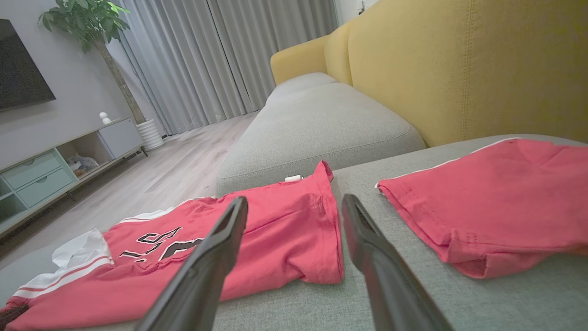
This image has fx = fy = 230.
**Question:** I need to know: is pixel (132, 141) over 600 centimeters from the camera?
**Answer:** no

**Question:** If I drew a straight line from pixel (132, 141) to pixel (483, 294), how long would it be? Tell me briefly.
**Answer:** 314.7 centimeters

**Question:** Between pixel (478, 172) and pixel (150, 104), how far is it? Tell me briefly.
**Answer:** Roughly 426.1 centimeters in a straight line.

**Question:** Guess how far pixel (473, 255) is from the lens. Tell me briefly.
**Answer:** Maybe 15.6 centimeters.

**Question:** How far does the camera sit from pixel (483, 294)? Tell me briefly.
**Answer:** About 14.7 centimeters.

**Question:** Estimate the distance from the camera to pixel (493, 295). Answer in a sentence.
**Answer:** I'd estimate 14.5 centimeters.

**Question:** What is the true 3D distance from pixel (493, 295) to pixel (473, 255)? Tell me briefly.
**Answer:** 2.7 centimeters or so.

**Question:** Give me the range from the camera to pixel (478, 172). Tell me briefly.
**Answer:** Depth: 21.6 centimeters.

